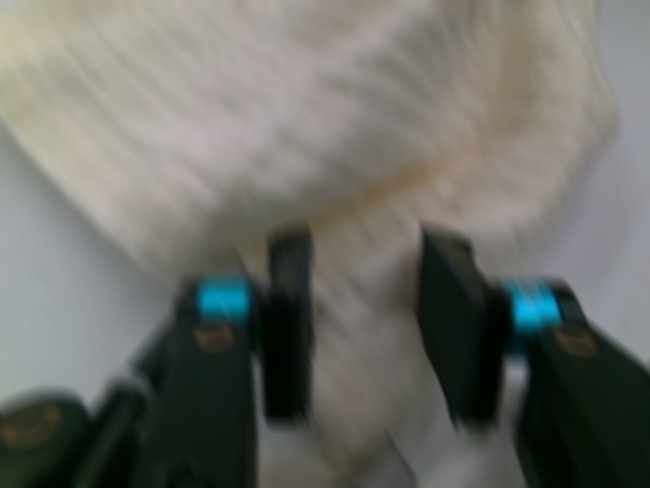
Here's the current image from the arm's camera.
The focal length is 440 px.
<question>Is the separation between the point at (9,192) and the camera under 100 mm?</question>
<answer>nope</answer>
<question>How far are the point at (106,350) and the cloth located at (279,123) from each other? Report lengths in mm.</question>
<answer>73</answer>
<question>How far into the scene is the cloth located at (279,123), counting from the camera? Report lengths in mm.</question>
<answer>110</answer>
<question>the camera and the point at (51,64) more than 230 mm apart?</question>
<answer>nope</answer>
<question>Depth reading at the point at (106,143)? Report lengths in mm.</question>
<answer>129</answer>
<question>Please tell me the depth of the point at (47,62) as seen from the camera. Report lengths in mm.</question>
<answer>145</answer>
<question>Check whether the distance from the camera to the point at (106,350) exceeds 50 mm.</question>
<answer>yep</answer>
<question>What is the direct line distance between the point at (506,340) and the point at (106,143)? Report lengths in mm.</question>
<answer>119</answer>
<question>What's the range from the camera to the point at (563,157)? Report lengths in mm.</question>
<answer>123</answer>
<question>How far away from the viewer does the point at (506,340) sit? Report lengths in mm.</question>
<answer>71</answer>
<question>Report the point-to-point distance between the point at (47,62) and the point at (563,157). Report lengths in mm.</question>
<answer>164</answer>
